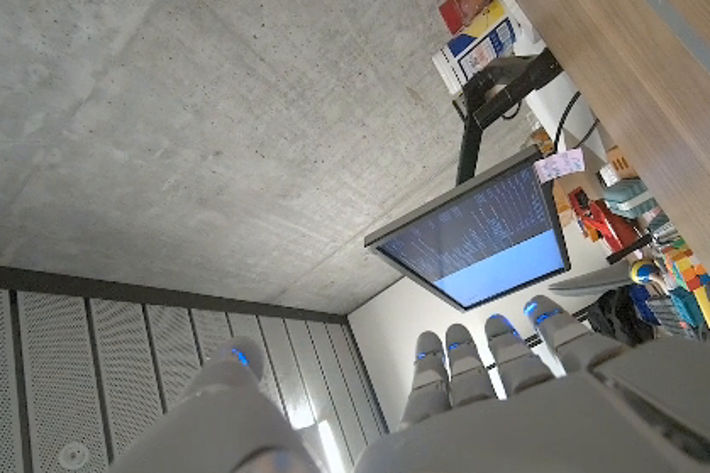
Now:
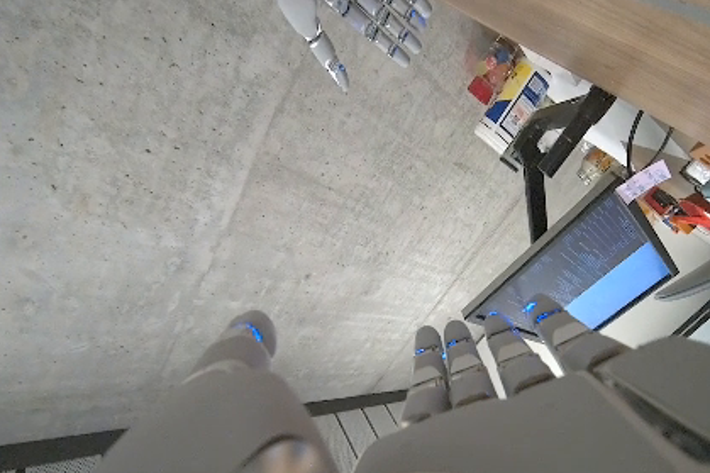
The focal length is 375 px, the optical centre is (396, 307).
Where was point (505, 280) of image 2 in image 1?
[412, 220]
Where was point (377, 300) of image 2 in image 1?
[294, 208]
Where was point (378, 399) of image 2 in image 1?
[278, 311]
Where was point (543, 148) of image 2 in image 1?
[486, 97]
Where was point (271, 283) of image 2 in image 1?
[171, 146]
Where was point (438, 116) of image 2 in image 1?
[401, 25]
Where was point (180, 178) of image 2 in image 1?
out of view
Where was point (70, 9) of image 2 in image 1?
out of view
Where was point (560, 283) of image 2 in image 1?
[465, 242]
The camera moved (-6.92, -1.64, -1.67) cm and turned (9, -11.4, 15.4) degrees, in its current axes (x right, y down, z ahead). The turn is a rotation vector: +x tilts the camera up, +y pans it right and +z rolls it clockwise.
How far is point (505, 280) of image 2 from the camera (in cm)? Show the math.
Match in image 1: (412, 220)
Lens distortion: small, but non-square pixels can throw off triangulation
Depth ≈ 76.0 cm
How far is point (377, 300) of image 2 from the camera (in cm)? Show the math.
Match in image 1: (294, 208)
Lens distortion: small, but non-square pixels can throw off triangulation
Depth ≈ 167.7 cm
